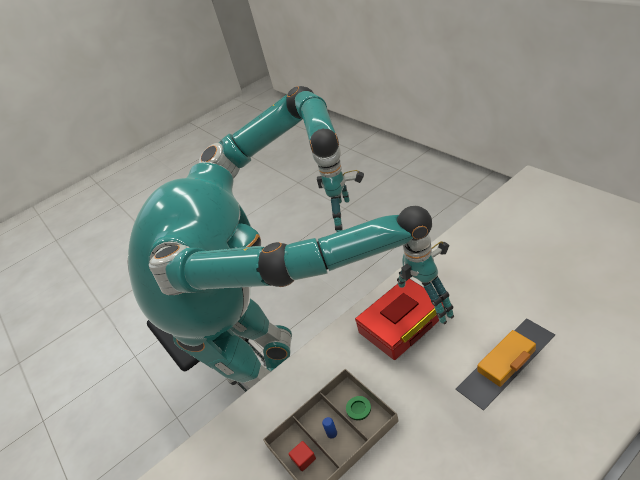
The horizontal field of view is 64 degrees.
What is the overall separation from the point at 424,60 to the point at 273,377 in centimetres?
239.3

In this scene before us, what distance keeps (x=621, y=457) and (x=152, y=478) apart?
103.2 cm

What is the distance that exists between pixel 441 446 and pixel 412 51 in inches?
102.08

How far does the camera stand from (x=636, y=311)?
4.152 feet

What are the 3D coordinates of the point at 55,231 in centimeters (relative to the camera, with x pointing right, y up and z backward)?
(-195.2, 6.3, -377.4)

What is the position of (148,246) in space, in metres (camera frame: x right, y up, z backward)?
(-0.457, -0.017, -1.362)

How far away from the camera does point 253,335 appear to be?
6.221 ft

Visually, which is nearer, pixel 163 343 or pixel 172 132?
pixel 163 343

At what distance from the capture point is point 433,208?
306.2 cm

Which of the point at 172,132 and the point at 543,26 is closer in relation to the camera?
the point at 543,26

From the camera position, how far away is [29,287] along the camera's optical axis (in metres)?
3.326

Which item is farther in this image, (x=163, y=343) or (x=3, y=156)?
(x=3, y=156)

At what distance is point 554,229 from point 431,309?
20.00 inches

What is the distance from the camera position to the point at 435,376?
4.096 feet

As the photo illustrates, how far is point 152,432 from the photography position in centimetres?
231.1

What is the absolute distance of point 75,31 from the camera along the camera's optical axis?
150.49 inches

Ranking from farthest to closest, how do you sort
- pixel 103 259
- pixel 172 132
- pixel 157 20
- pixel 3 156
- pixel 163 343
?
pixel 172 132
pixel 157 20
pixel 3 156
pixel 103 259
pixel 163 343

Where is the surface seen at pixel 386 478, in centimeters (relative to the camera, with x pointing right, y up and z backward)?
(14.2, -50.9, -109.2)

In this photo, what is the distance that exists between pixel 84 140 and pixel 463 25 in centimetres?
307.5

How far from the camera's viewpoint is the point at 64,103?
3.975 meters

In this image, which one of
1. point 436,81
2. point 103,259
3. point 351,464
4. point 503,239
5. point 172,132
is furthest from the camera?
point 172,132

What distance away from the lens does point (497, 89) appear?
2796mm

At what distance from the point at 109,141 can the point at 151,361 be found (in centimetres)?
240.3
